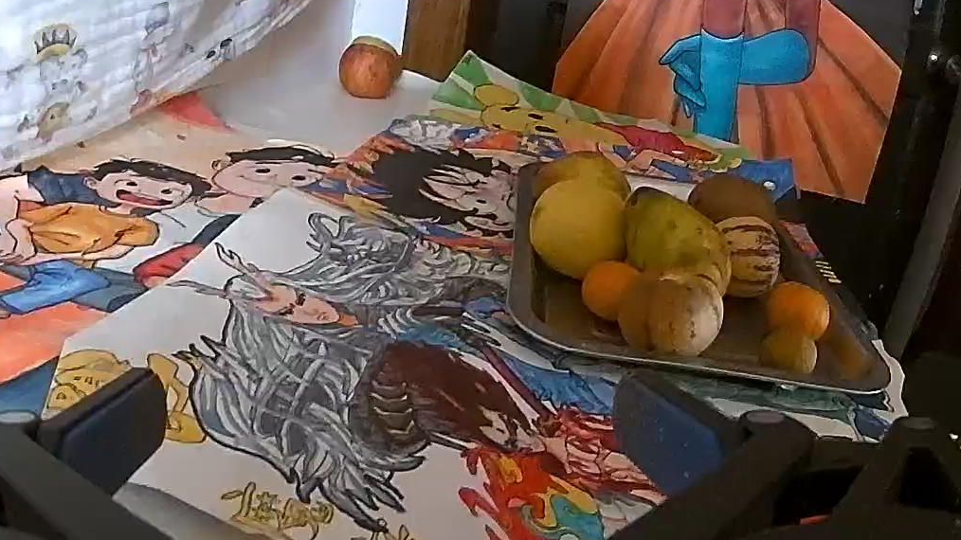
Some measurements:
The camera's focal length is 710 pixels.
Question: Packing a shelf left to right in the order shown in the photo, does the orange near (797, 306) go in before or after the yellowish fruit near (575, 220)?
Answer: after

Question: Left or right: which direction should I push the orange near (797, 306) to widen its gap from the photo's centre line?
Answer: right

